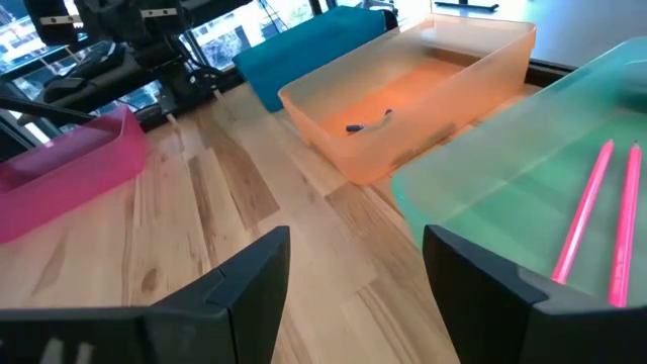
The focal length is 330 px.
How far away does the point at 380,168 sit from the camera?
0.34m

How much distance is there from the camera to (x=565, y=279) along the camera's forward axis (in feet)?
0.69

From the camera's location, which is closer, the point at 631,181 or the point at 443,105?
the point at 631,181

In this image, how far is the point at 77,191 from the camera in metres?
0.51

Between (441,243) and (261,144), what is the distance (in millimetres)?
421

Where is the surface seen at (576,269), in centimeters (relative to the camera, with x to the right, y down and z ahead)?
(16.3, 5.8, 21.5)

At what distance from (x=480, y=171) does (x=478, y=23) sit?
0.777 ft

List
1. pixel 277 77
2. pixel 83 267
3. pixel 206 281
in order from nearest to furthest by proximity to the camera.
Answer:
pixel 206 281
pixel 83 267
pixel 277 77

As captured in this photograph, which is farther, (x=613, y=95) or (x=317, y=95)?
(x=317, y=95)

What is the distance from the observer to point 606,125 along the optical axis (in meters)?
0.29

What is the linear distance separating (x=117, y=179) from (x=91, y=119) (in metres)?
0.19

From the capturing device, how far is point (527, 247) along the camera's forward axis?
9.34 inches

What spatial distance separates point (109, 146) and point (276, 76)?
27.7 centimetres

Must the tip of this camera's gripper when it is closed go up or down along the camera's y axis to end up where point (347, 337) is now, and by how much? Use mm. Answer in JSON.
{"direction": "down", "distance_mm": 91}

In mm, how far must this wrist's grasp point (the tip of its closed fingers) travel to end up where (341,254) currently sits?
184

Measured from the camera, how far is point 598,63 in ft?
0.87

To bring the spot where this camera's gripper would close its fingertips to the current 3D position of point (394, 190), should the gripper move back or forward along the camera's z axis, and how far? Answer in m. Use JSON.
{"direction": "forward", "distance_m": 0.124}

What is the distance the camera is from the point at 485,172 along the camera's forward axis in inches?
10.98

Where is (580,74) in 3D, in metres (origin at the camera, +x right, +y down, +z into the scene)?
(0.203, -0.087, 0.263)

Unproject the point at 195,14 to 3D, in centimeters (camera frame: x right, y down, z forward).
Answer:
(-40.1, -49.8, 96.6)

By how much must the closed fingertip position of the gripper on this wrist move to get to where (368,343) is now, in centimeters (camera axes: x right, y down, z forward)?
(1.6, 9.2, 11.4)

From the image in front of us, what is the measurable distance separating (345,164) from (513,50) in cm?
20.9

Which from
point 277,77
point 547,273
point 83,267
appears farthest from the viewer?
point 277,77

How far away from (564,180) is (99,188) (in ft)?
2.04

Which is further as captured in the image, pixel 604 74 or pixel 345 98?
pixel 345 98

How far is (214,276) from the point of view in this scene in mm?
70

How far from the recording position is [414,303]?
0.767 feet
